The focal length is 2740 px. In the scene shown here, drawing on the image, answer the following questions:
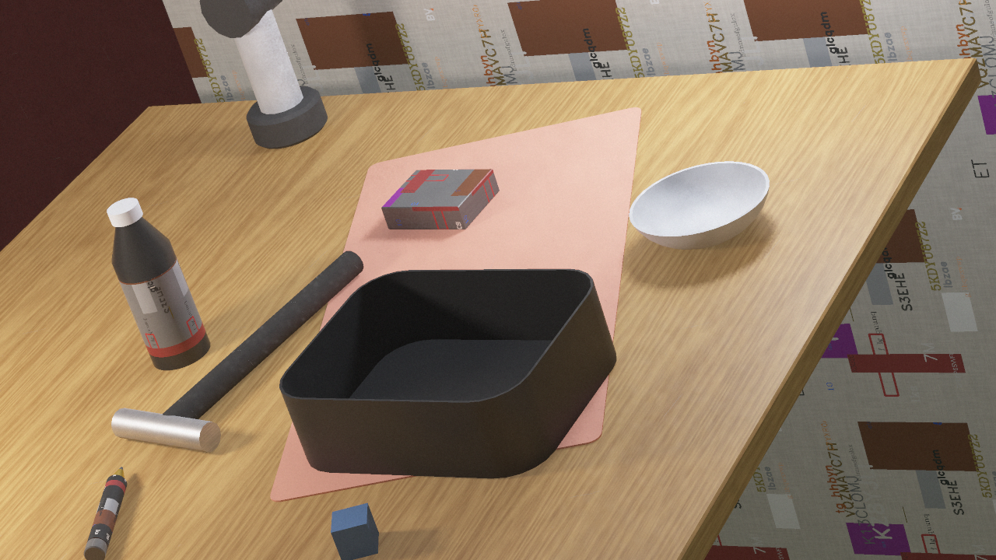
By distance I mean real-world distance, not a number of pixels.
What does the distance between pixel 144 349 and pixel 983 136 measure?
0.880 metres

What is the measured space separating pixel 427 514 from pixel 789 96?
68.0 cm

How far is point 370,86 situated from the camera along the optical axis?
310.0 cm

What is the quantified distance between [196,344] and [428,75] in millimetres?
622

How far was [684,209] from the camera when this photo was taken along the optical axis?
2.511 metres

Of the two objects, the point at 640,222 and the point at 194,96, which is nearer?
the point at 640,222

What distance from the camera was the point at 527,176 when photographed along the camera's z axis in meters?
2.678

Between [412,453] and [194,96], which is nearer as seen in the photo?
[412,453]

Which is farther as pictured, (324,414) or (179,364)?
(179,364)

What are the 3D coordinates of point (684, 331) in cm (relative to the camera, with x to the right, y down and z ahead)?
(15.9, 4.4, 233.7)

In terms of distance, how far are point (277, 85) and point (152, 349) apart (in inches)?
17.59

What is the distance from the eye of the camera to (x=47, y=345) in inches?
104.91

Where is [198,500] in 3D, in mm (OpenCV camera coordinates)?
(-254, 188, 2328)

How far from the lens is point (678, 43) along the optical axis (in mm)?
2889

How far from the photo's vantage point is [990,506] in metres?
3.058

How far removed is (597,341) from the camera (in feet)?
7.523

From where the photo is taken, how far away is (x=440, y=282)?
240.1 centimetres

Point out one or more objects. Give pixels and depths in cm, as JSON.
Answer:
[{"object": "hammer", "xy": [233, 368], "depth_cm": 246.7}, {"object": "box", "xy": [440, 199], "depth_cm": 263.0}]
